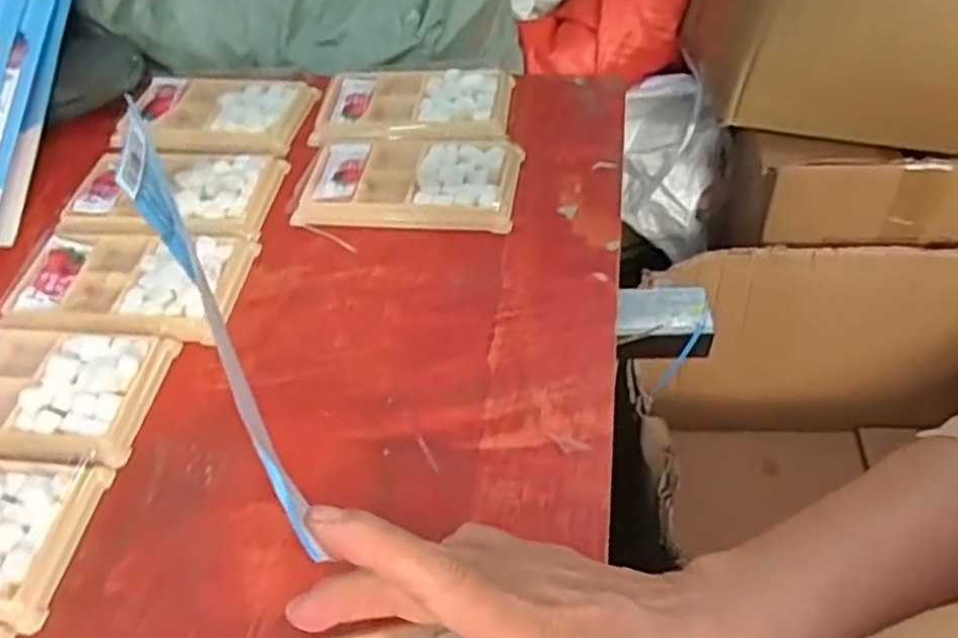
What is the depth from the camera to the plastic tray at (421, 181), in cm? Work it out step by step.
Edges: (305, 179), (517, 187)
Real span across the view ≈ 13.6 cm
Span in pixels = √((517 − 305)² + (187 − 179)²) = 212 px
Focal length ≈ 780 px
Depth = focal length × real span ÷ span in pixels = 780 × 13.6 ÷ 212 = 50.0 cm
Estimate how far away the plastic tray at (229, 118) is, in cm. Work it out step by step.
Edges: (137, 104), (310, 112)
Real span across the view ≈ 12.7 cm
Span in pixels = √((310 − 137)² + (112 − 104)²) = 173 px
Depth = focal length × real span ÷ span in pixels = 780 × 12.7 ÷ 173 = 57.3 cm
